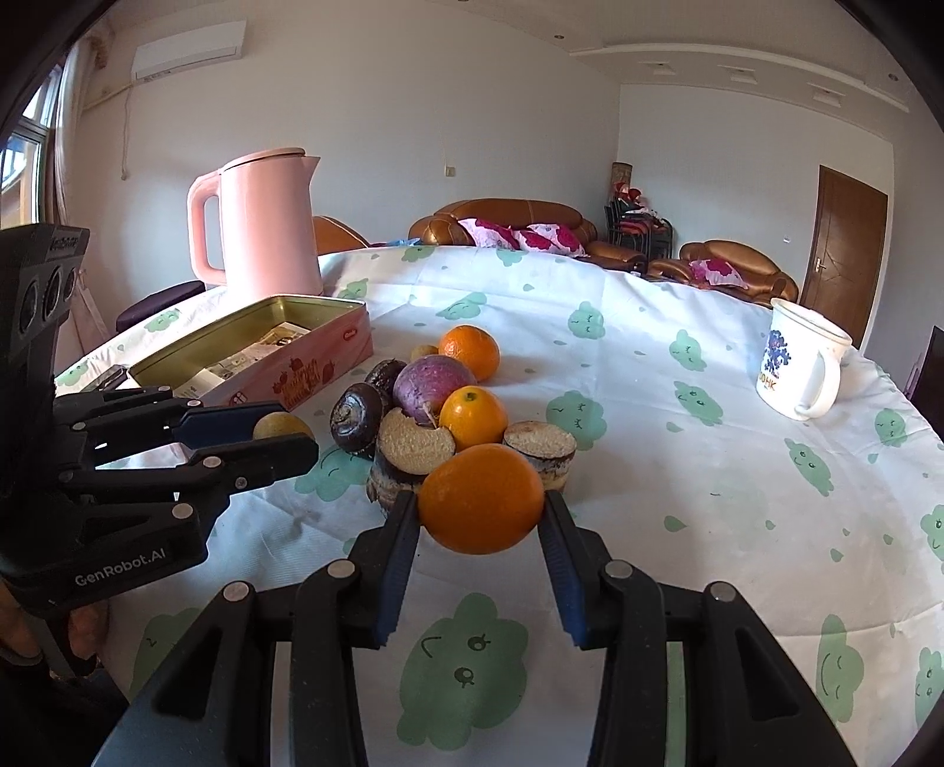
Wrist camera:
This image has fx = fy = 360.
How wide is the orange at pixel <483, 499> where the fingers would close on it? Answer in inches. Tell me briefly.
I'd estimate 1.5 in.
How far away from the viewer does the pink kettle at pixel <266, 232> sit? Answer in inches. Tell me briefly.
Somewhere near 13.9 in.
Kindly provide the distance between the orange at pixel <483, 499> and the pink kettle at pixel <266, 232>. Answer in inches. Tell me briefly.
Approximately 17.1 in.
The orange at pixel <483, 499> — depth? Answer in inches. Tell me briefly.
Roughly 4.0 in from the viewpoint.
